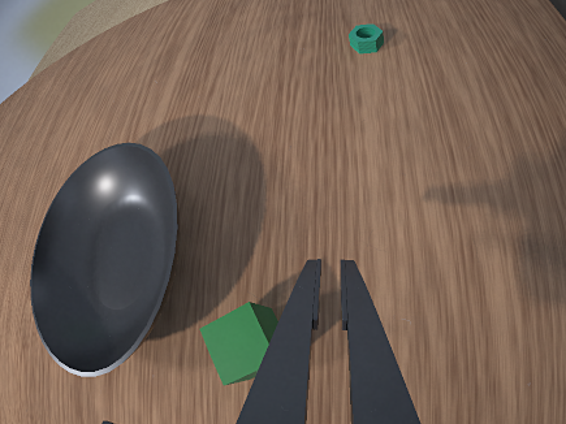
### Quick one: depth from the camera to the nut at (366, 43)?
23.0 cm

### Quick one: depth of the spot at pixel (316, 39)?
26.5 cm

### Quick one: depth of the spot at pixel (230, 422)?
16.4 cm

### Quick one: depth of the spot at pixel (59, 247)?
24.0 cm

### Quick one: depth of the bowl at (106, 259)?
23.8 cm

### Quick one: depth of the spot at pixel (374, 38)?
22.7 cm

